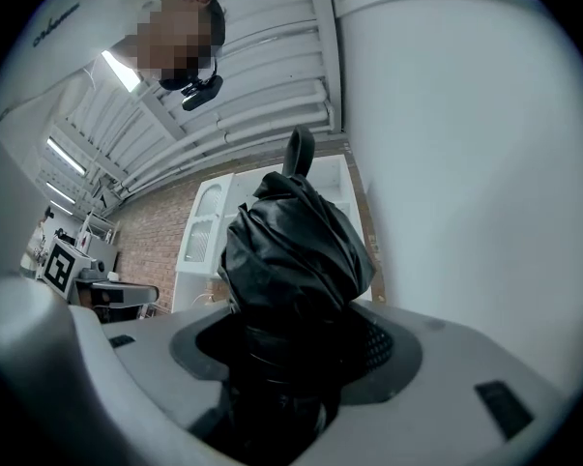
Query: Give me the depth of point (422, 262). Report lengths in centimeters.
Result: It's about 40.1 centimeters away.
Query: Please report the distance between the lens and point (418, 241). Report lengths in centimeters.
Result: I'd say 42.3 centimeters.
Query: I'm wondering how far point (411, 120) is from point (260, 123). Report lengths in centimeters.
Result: My estimate is 136.1 centimeters.
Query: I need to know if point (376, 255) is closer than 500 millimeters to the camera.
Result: nope
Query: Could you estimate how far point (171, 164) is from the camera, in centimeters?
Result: Approximately 147.6 centimeters.
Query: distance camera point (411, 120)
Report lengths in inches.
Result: Roughly 12.6 inches from the viewpoint.
